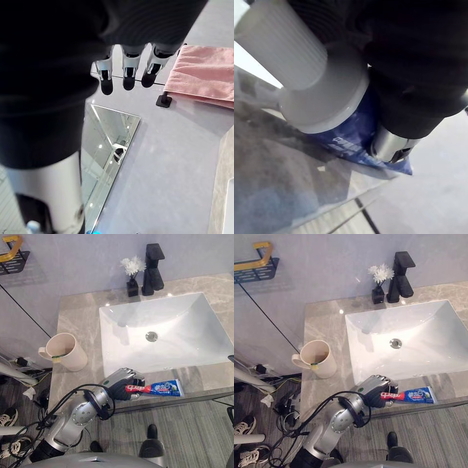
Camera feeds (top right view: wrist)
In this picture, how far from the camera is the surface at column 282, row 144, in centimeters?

I'd say 7.8cm.

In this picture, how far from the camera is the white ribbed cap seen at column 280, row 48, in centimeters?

I'd say 4.5cm.

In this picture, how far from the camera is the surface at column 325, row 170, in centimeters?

I'd say 8.8cm.

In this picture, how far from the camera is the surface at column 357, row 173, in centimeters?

I'd say 10.7cm.

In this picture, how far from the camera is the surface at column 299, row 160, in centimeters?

I'd say 7.8cm.

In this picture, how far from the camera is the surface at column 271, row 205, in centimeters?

I'd say 5.3cm.

